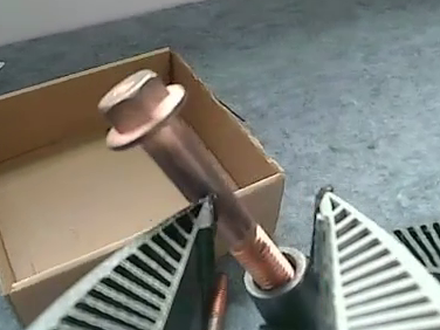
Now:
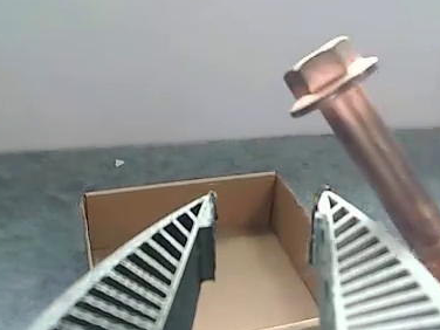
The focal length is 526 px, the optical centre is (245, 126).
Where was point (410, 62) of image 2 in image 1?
out of view
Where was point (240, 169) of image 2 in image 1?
[138, 49]
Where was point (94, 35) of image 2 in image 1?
out of view
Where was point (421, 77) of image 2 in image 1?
out of view
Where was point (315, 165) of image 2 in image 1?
[219, 32]
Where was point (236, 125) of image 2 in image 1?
[127, 1]
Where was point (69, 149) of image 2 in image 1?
out of view
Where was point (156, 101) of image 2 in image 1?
out of view
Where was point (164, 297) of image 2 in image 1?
on the gripper
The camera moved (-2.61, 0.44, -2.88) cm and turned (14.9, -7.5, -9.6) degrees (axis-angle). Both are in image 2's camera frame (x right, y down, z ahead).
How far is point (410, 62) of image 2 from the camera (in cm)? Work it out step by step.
Match in image 1: out of view, so can't triangulate
Estimated depth ≈ 58.8 cm
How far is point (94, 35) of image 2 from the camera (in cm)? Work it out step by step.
Match in image 1: out of view, so can't triangulate
Estimated depth ≈ 47.2 cm
